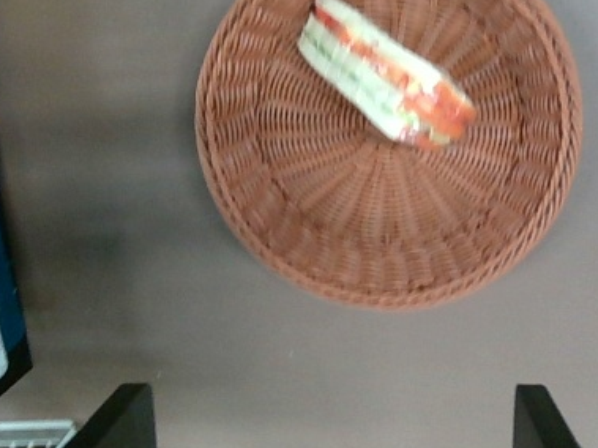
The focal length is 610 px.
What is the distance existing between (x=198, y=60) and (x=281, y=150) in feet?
0.337

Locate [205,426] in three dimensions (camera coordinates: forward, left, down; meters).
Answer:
(0.654, 0.093, 0.207)

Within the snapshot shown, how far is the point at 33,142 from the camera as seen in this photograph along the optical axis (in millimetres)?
579

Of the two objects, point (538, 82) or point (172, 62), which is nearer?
point (538, 82)

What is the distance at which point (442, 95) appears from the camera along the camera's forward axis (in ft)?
1.306

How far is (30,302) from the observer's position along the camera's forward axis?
638mm

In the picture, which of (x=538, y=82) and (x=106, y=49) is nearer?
(x=538, y=82)

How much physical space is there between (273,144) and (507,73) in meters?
0.201

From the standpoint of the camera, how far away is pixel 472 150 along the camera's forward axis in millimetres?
494

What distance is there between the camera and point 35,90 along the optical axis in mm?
562

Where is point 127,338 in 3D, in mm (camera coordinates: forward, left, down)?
(634, 166, 111)

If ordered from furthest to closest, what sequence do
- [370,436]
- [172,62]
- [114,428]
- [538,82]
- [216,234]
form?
1. [370,436]
2. [216,234]
3. [172,62]
4. [538,82]
5. [114,428]

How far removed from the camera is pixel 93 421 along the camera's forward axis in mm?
137

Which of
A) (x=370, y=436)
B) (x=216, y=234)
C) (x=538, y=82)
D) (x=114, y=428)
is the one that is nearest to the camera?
(x=114, y=428)

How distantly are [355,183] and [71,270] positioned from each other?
0.290 m

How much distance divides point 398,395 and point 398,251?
6.41 inches

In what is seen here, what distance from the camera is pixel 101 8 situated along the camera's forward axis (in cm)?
52.6

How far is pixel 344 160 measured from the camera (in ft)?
1.697

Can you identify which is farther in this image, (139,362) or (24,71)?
(139,362)

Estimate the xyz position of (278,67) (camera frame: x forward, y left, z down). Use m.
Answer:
(0.501, 0.016, -0.128)

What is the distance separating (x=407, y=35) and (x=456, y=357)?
30.4cm

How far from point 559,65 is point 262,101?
237 mm

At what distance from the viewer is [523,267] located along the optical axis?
534 millimetres
